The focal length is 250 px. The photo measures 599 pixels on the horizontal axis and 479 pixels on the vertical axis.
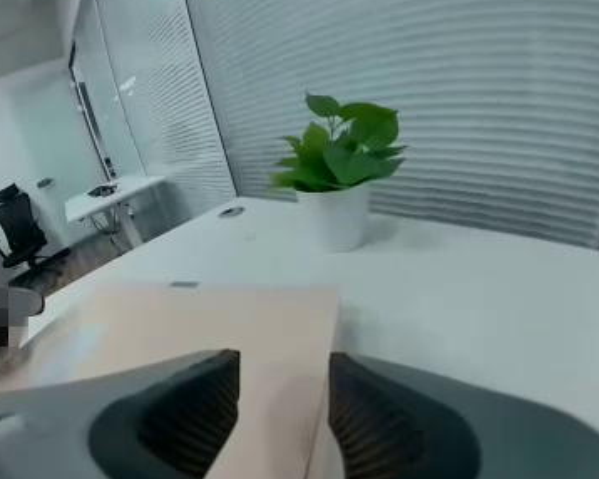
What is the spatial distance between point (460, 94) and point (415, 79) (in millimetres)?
92

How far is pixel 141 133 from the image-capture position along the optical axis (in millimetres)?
1365

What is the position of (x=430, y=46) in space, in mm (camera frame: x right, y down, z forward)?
(249, -354, 370)

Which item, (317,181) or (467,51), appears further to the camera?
(467,51)

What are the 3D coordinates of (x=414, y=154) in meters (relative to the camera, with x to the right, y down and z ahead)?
(0.249, -0.180, 0.507)

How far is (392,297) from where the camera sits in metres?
0.265

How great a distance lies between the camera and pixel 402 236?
0.362 m

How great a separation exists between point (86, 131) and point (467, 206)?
13.238ft

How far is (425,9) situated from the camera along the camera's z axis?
33.5 centimetres

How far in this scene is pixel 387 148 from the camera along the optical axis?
28.5cm

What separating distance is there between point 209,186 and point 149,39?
764mm

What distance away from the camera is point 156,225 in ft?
6.744

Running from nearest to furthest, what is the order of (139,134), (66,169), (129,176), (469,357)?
(469,357)
(139,134)
(129,176)
(66,169)

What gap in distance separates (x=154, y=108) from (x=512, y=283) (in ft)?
4.931

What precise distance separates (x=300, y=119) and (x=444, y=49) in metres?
0.384

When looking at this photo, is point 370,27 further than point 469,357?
Yes

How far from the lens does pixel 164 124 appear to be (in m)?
1.114

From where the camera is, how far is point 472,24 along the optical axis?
30.5 cm

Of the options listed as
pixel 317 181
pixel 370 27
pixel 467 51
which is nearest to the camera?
pixel 317 181

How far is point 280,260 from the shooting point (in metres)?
0.371

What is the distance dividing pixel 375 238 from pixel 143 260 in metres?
0.444

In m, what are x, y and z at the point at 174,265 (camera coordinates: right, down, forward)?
(-0.222, 0.048, 0.420)

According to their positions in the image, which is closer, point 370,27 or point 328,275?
point 328,275
